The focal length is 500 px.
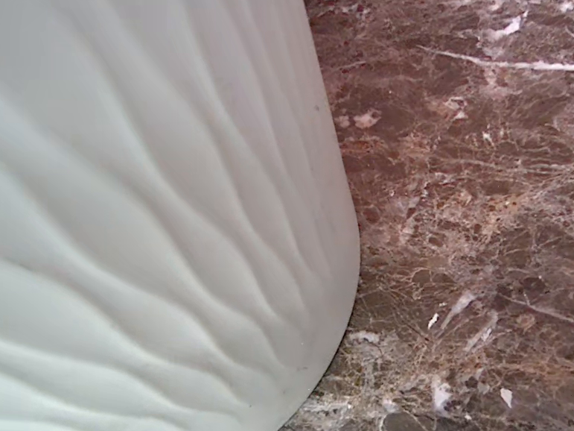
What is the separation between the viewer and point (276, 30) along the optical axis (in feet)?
0.468

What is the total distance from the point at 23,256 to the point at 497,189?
0.227m

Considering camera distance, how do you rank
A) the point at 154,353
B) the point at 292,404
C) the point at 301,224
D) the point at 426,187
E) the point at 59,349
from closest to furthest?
1. the point at 59,349
2. the point at 154,353
3. the point at 301,224
4. the point at 292,404
5. the point at 426,187

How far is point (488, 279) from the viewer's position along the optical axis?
23.7cm

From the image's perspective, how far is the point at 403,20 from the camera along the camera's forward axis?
347 mm

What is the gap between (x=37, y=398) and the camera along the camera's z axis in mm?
124

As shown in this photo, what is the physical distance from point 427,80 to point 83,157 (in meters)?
0.256

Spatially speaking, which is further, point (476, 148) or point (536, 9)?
point (536, 9)

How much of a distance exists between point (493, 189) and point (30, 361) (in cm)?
22.4

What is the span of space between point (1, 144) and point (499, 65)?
0.934ft

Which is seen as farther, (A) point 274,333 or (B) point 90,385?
(A) point 274,333

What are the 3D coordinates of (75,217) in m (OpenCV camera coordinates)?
(-0.037, 0.001, 0.104)

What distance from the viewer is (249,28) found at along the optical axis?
13.0 cm

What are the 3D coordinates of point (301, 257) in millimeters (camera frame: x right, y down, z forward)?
(6, 15, 179)

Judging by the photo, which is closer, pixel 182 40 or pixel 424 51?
pixel 182 40

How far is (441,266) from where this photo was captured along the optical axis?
24.9cm

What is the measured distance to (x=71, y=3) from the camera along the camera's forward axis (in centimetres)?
9.0

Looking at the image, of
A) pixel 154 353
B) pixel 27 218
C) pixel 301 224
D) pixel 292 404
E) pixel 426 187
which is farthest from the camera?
pixel 426 187

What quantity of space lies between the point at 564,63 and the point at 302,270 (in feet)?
0.715

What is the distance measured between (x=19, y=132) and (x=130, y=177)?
2.2 cm

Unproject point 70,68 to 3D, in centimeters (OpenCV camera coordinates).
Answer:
(-3.2, -2.0, 9.2)

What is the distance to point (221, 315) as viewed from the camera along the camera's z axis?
15.1 centimetres

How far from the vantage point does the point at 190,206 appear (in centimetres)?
12.5
